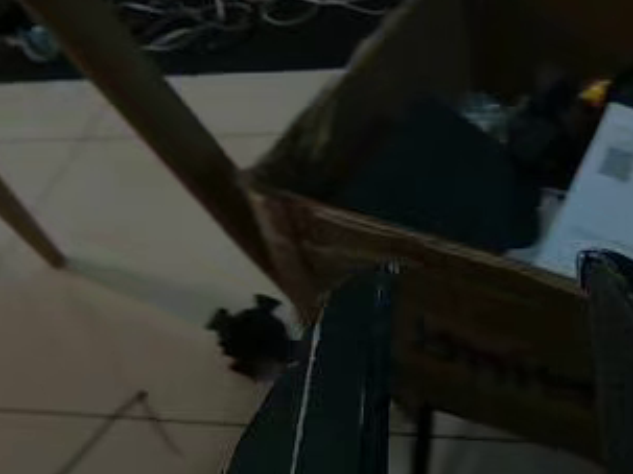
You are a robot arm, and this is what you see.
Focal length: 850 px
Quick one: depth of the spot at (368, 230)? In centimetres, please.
41.6 cm
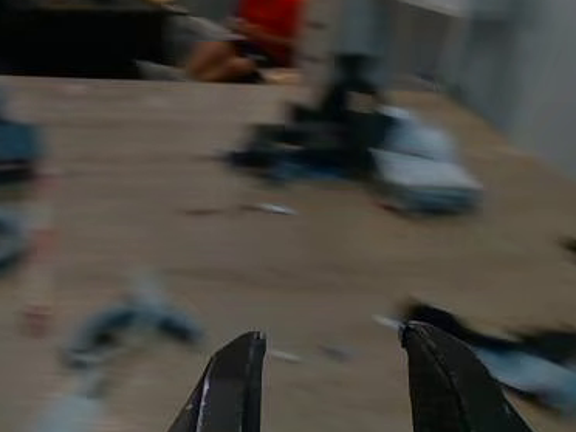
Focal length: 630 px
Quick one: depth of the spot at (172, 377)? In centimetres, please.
30.0 cm
